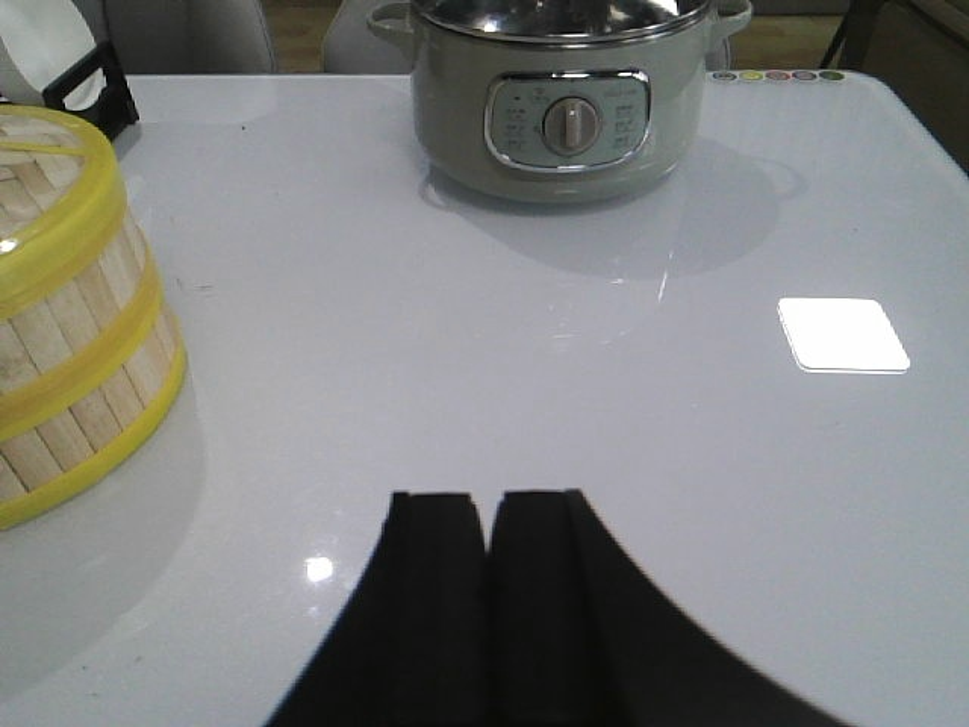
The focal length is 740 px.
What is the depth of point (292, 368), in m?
0.474
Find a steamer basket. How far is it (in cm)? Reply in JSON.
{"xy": [93, 355], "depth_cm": 38.5}
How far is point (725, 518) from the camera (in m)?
0.381
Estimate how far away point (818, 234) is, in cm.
57.9
